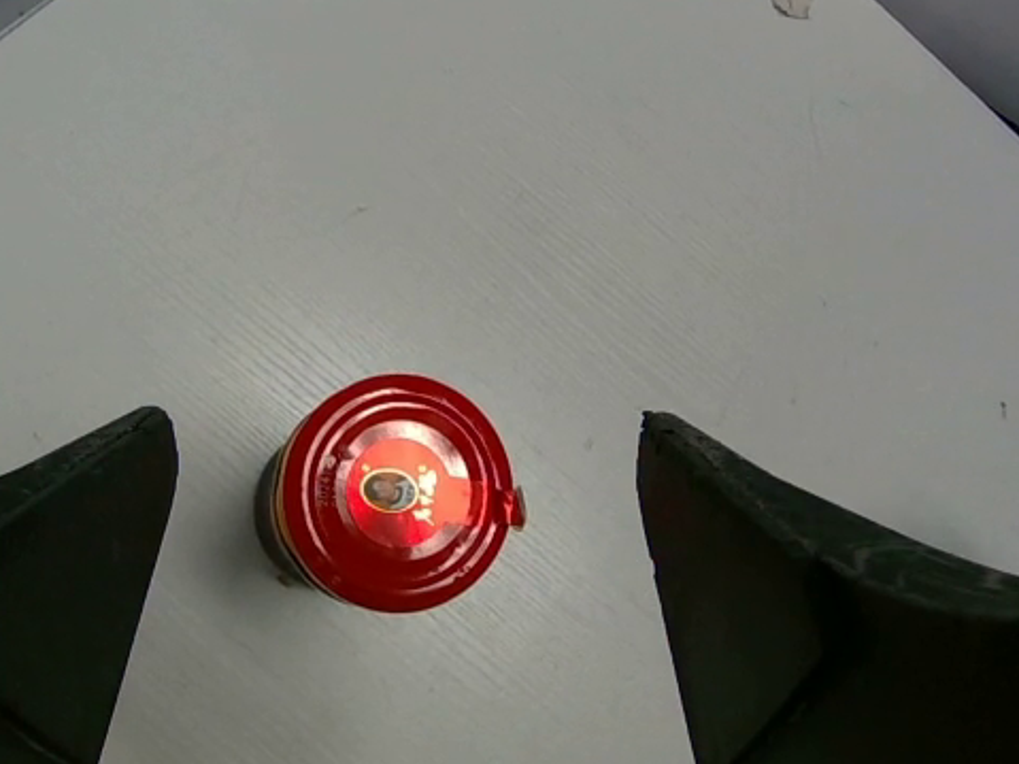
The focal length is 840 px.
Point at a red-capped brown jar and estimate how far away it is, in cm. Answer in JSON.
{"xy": [390, 501], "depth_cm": 22.8}
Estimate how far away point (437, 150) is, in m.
0.411
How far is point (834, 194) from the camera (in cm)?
47.2
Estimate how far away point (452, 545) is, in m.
0.230
